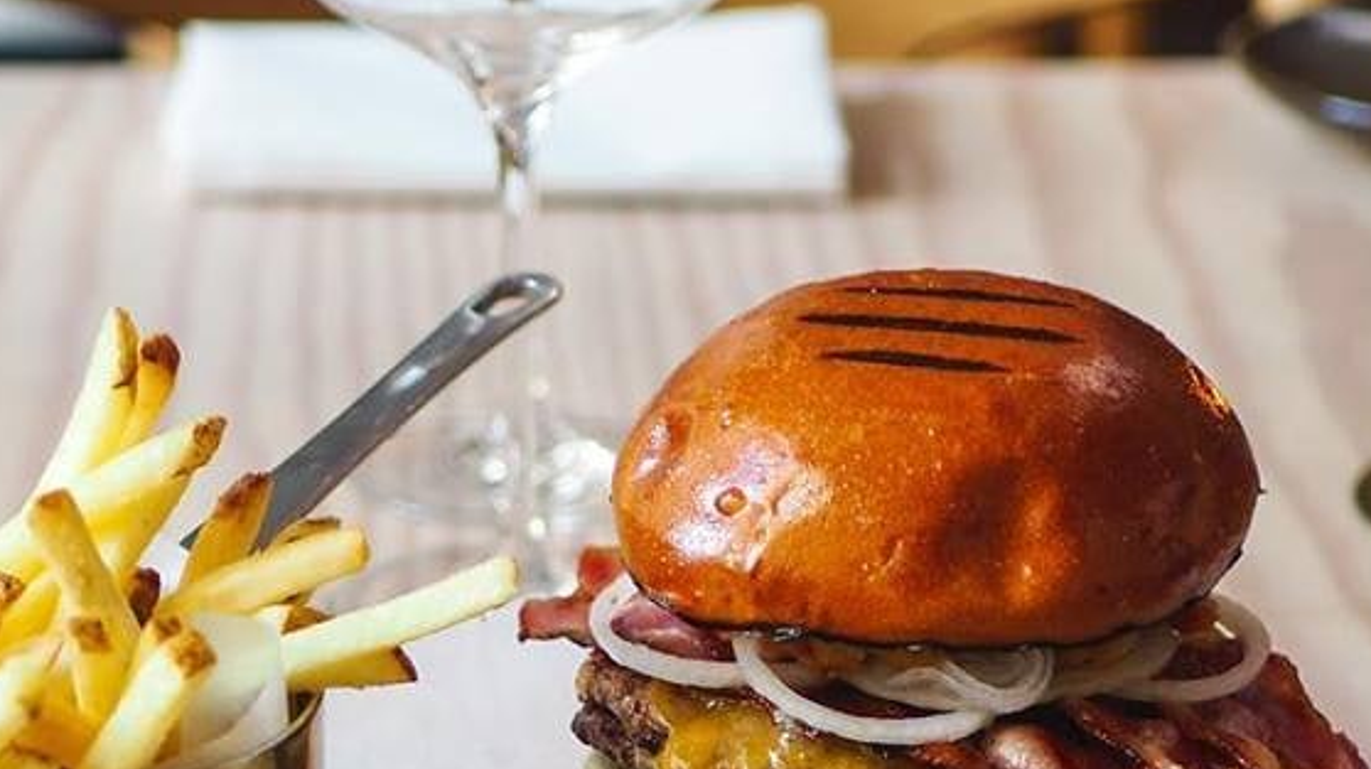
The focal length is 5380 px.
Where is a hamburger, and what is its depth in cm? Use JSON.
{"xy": [956, 640], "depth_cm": 84.3}
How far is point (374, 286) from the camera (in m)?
1.24
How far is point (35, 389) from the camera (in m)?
1.17
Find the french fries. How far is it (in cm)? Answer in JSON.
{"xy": [38, 603], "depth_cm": 82.4}
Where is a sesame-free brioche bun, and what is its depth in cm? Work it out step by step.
Position in the image: (934, 468)
Edge pixels: (615, 472), (1254, 468)
Size in pixels = √((1254 - 615)² + (472 - 468)²) = 639 px
Real size ≈ 10.1 cm
Distance = focal length × real size / size in pixels = 5380 × 10.1 / 639 = 85.0 cm
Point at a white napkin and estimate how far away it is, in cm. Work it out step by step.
Position in the image: (441, 141)
Edge pixels: (165, 116), (834, 116)
Size in pixels = 834 - 165 = 669 px
Real size ≈ 16.6 cm
Distance = focal length × real size / size in pixels = 5380 × 16.6 / 669 = 133.5 cm
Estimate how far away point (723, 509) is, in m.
0.86
